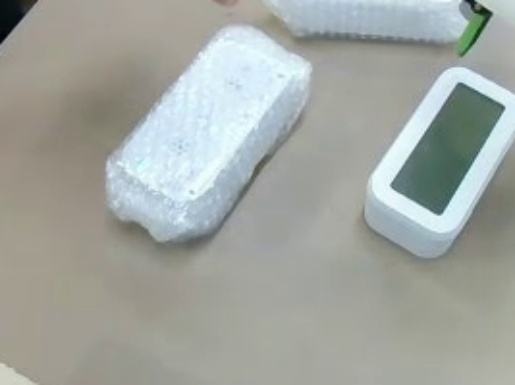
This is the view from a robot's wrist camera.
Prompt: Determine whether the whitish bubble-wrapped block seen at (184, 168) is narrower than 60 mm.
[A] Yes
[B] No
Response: [B]

